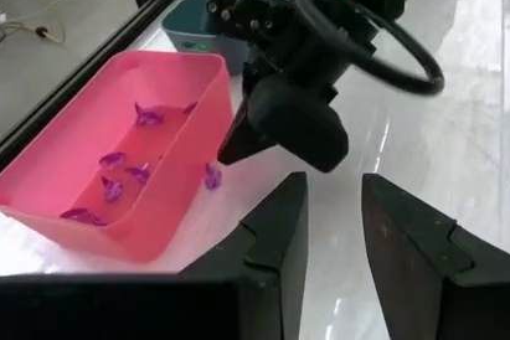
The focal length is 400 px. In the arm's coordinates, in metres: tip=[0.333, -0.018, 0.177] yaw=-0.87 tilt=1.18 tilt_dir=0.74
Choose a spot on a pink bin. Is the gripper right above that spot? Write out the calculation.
Pink bin: pixel (49, 184)
Going straight down, the gripper lands: below the picture
Offset right in the picture ~ -0.235 m
Offset up in the picture ~ 0.142 m
Picture right, in the arm's axes = (cos(yaw), sin(yaw)) = (cos(-0.87), sin(-0.87)) = (0.645, -0.764)
Picture up, in the arm's axes = (-sin(yaw), cos(yaw)) = (0.764, 0.645)
Move = offset right * picture right + offset up * picture up = -0.235 * (0.645, -0.764) + 0.142 * (0.764, 0.645) = (-0.043, 0.271) m
Target = tip + move = (0.333, -0.018) + (-0.043, 0.271) = (0.290, 0.253) m
Length of the move = sqrt((-0.043)**2 + 0.271**2) = 0.274 m
Lined up (within 0.02 m)? 0.274 >= 0.02, so no
